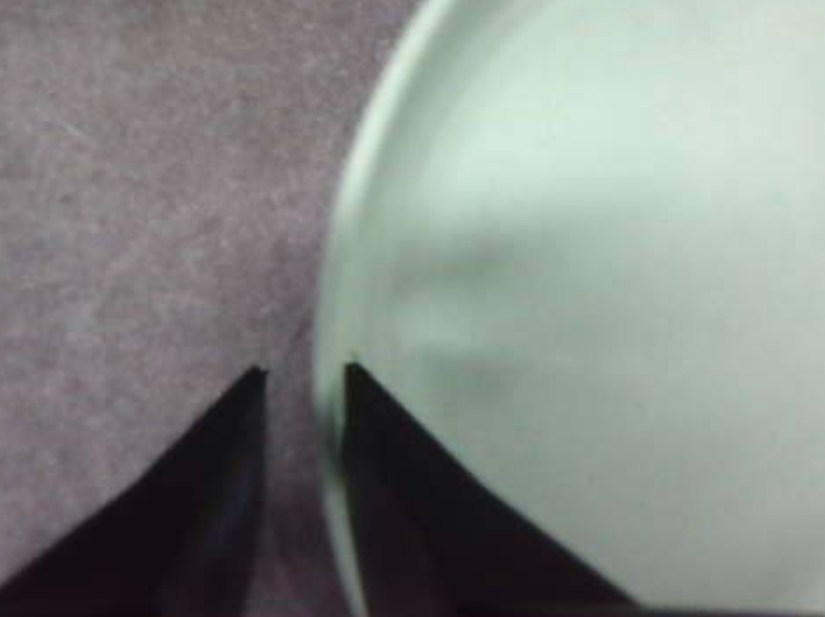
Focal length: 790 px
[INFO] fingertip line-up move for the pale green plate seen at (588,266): right 56 millimetres / up 3 millimetres
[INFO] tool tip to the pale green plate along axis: 38 millimetres
